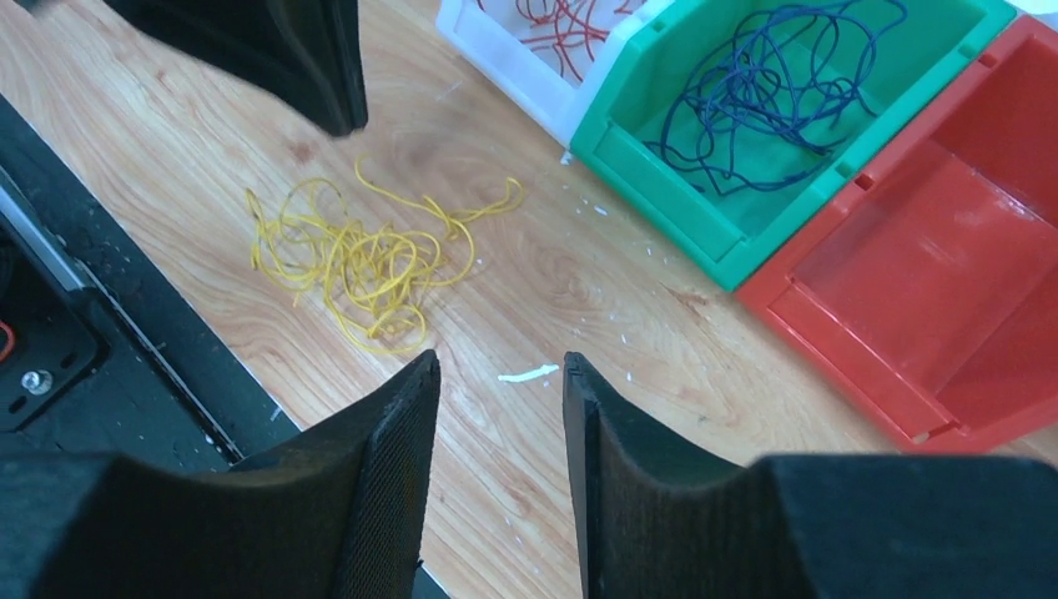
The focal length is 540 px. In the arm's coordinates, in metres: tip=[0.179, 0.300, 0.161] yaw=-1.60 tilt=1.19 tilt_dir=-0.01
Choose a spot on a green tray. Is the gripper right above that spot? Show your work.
Green tray: pixel (729, 230)
Where the gripper would land: (531, 419)
Offset right in the image ≈ 0.102 m
Offset up in the image ≈ 0.087 m
Image right, in the arm's axes = (cos(yaw), sin(yaw)) = (cos(-1.60), sin(-1.60)) = (-0.029, -1.000)
Image up, in the arm's axes = (-sin(yaw), cos(yaw)) = (1.000, -0.029)
Move = offset right * image right + offset up * image up = 0.102 * (-0.029, -1.000) + 0.087 * (1.000, -0.029) = (0.084, -0.105) m
New position = tip + move = (0.179, 0.300) + (0.084, -0.105) = (0.263, 0.195) m
Length of the move = sqrt(0.084^2 + (-0.105)^2) = 0.134 m
Lined up (within 0.02 m)? 0.134 >= 0.02, so no
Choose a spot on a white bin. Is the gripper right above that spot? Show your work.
White bin: pixel (487, 31)
Where the gripper would land: (531, 419)
Offset right in the image ≈ -0.022 m
Offset up in the image ≈ 0.218 m
Image right, in the arm's axes = (cos(yaw), sin(yaw)) = (cos(-1.60), sin(-1.60)) = (-0.029, -1.000)
Image up, in the arm's axes = (-sin(yaw), cos(yaw)) = (1.000, -0.029)
Move = offset right * image right + offset up * image up = -0.022 * (-0.029, -1.000) + 0.218 * (1.000, -0.029) = (0.219, 0.016) m
New position = tip + move = (0.179, 0.300) + (0.219, 0.016) = (0.398, 0.316) m
Length of the move = sqrt(0.219^2 + 0.016^2) = 0.220 m
Lined up (within 0.02 m)? 0.220 >= 0.02, so no
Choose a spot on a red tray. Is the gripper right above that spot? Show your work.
Red tray: pixel (905, 290)
Where the gripper would land: (531, 419)
Offset right in the image ≈ 0.208 m
Offset up in the image ≈ 0.068 m
Image right, in the arm's axes = (cos(yaw), sin(yaw)) = (cos(-1.60), sin(-1.60)) = (-0.029, -1.000)
Image up, in the arm's axes = (-sin(yaw), cos(yaw)) = (1.000, -0.029)
Move = offset right * image right + offset up * image up = 0.208 * (-0.029, -1.000) + 0.068 * (1.000, -0.029) = (0.062, -0.210) m
New position = tip + move = (0.179, 0.300) + (0.062, -0.210) = (0.241, 0.090) m
Length of the move = sqrt(0.062^2 + (-0.210)^2) = 0.219 m
Lined up (within 0.02 m)? 0.219 >= 0.02, so no
